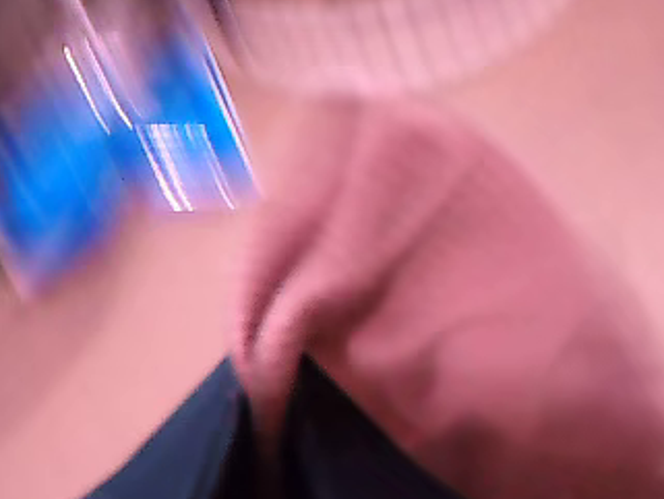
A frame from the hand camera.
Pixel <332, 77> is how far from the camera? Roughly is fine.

Close to 39 centimeters.

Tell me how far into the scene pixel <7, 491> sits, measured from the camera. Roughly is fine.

I'd estimate 34 centimeters.

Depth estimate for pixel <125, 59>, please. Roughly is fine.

I'd say 41 centimeters.

